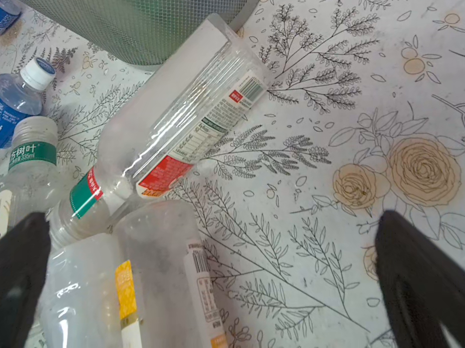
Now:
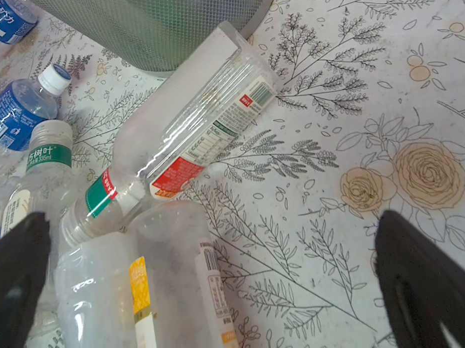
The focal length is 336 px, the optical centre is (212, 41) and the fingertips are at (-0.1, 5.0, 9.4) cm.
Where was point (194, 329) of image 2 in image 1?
[183, 331]
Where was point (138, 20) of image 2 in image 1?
[122, 12]
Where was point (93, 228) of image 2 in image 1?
[78, 229]
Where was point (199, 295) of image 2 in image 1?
[188, 297]
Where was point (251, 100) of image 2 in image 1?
[241, 96]
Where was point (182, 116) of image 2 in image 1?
[170, 112]
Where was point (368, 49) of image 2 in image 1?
[362, 41]
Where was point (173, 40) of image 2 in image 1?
[160, 33]
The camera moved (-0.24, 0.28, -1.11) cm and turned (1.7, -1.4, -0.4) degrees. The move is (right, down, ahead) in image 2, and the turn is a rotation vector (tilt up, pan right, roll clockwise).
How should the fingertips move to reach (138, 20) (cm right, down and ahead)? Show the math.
In image 1: (122, 12)
Lens distortion: small
Without the rotation = (122, 12) rotated by (-1.7, 1.4, 0.4) degrees = (131, 22)
Disparity in x = 131 - 138 = -7 px, too small to triangulate
Depth by eye ≈ 26.1 cm
Right of the camera = (x - centre x) * depth / focal length = (138 - 212) * 26.1 / 336 = -5.7 cm
Down from the camera = (y - centre y) * depth / focal length = (20 - 41) * 26.1 / 336 = -1.6 cm
From the fingertips = (right, down, depth) - fingertips = (-5.7, -1.6, 26.1) - (-0.1, 5.0, 9.4) = (-5.6, -6.6, 16.7) cm
Is that point where the fingertips would close? no
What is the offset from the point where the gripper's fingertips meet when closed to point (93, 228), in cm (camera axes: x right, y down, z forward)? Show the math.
In image 1: (78, 229)
Lens distortion: small
Without the rotation = (78, 229) rotated by (-1.7, 1.4, 0.4) degrees = (84, 240)
Disparity in y = 240 - 228 = 12 px
Pixels from centre = 240 - 41 = 199 px
Depth = (focal length * move down - pixels from centre * move ahead) / disparity = (336 * 0.28 - 199 * (-1.11)) / 12 = (94.08 - (-220.89)) / 12 = 314.97 / 12 = 26.2 cm
Right of the camera ≈ -9.3 cm
Down from the camera ≈ 13.7 cm
From the fingertips = (right, down, depth) - fingertips = (-9.3, 13.7, 26.2) - (-0.1, 5.0, 9.4) = (-9.2, 8.7, 16.8) cm
Is that point where the fingertips would close? no
